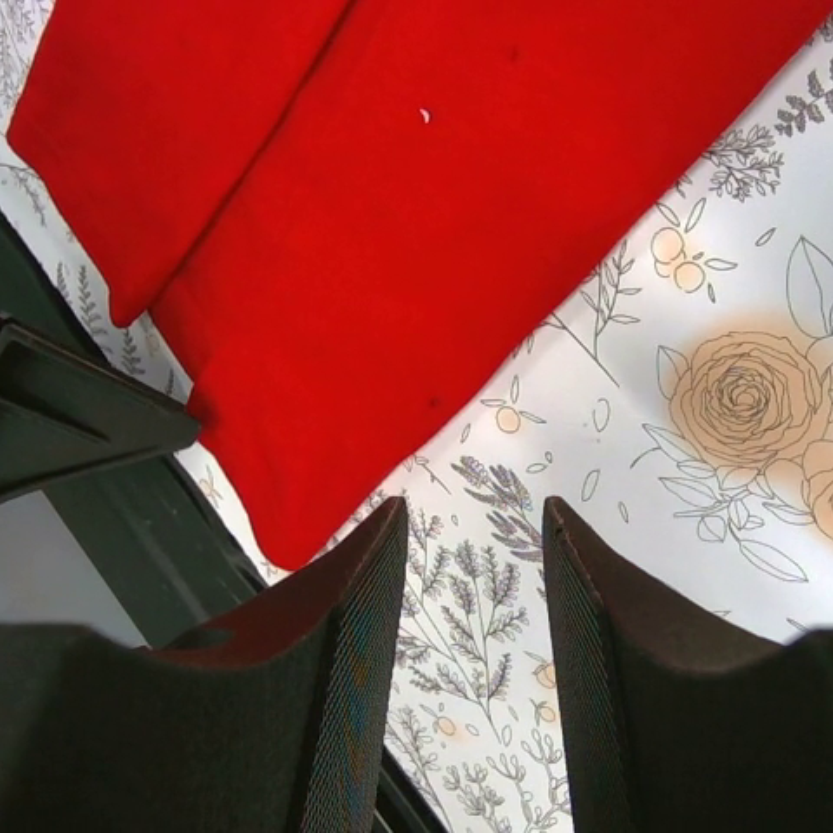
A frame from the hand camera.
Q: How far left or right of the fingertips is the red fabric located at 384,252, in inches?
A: 1.2 inches to the left.
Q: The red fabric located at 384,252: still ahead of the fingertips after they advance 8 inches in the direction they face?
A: Nope.
